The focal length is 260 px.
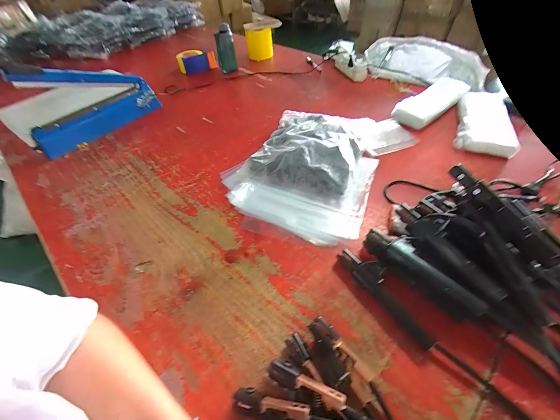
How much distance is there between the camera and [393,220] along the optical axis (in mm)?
542

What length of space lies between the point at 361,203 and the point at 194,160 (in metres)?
0.477

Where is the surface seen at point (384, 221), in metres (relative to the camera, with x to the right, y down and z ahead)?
(0.236, 0.025, 0.583)

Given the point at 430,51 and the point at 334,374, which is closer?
the point at 334,374

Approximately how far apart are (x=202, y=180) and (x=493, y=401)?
0.692 meters

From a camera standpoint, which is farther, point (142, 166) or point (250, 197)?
point (142, 166)

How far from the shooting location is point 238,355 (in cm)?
40.8

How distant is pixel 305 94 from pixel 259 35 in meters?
0.605

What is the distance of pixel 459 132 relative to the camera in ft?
2.422

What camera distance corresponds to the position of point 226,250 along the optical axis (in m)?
0.543

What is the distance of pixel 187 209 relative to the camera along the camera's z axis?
62.2 centimetres

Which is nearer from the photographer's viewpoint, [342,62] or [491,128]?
[491,128]

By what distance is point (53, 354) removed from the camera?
25.4 cm

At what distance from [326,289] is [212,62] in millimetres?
1283

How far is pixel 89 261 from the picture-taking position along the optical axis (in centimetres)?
53.3

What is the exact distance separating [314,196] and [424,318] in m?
0.327

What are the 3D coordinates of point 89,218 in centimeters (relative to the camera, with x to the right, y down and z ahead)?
(-44.8, 1.9, 60.7)

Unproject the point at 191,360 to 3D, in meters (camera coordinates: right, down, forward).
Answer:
(-0.139, 0.238, 0.407)

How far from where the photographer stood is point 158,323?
44.9 centimetres

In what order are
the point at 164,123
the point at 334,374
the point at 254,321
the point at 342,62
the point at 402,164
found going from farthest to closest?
the point at 342,62 > the point at 164,123 > the point at 402,164 > the point at 254,321 > the point at 334,374

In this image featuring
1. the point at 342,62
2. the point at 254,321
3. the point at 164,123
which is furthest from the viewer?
the point at 342,62

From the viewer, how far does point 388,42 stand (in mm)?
1291

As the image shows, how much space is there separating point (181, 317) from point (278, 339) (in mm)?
174
